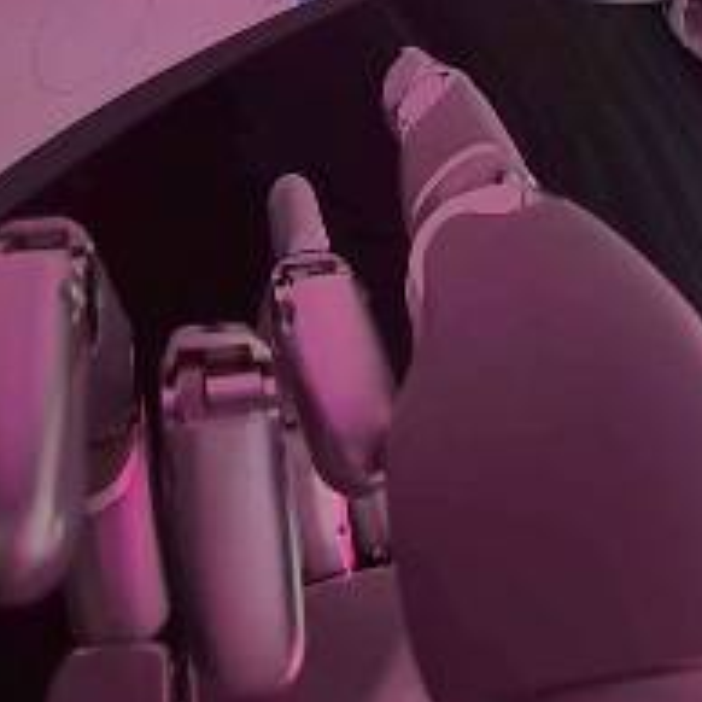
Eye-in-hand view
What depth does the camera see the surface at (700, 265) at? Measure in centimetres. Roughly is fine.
About 137 centimetres
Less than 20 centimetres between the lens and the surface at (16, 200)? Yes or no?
No
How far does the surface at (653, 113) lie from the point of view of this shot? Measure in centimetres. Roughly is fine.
About 146 centimetres
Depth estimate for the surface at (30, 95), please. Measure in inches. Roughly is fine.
About 7 inches
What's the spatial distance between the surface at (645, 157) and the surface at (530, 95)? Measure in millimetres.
About 595 millimetres
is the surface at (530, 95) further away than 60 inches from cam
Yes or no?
No
